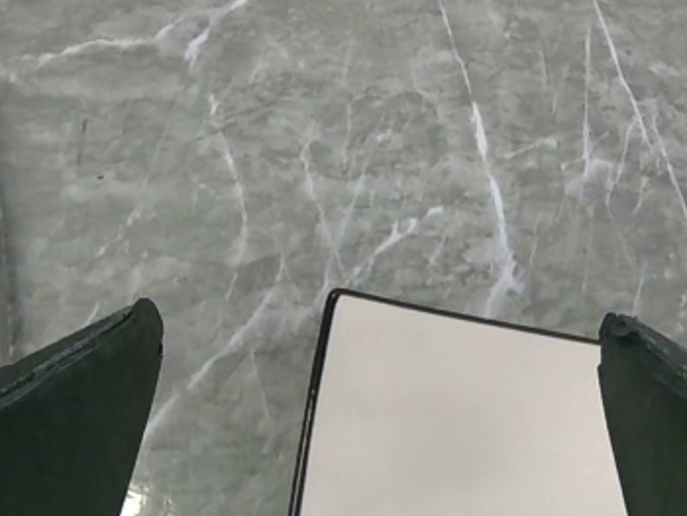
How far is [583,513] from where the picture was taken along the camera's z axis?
307mm

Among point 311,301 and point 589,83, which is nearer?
point 311,301

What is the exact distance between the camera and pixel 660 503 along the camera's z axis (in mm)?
110

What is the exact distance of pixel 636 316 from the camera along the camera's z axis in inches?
14.20

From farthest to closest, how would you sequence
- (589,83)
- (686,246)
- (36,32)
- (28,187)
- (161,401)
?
(589,83) → (686,246) → (36,32) → (28,187) → (161,401)

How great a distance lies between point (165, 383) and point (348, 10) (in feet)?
0.687

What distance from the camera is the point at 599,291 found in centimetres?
36.2

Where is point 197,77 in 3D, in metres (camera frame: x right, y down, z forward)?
(-0.067, -0.084, 0.359)

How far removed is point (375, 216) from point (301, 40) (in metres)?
0.100

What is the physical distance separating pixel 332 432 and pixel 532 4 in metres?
0.271

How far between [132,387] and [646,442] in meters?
0.088

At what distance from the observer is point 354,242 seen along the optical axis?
34.4 centimetres

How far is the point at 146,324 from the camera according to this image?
0.489 feet

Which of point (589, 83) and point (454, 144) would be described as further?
point (589, 83)

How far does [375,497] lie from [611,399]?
169 mm

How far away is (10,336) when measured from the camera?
300 millimetres

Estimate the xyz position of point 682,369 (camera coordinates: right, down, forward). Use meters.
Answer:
(0.049, 0.016, 0.107)

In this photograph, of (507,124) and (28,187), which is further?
(507,124)

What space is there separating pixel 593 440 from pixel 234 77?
9.03 inches

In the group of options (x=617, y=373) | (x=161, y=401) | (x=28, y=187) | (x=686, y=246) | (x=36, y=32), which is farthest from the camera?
(x=686, y=246)

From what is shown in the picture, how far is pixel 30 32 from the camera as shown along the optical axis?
35.0 cm

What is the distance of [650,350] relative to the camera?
0.383ft

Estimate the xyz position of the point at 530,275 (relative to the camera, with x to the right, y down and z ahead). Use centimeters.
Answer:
(8.8, 0.8, 35.7)
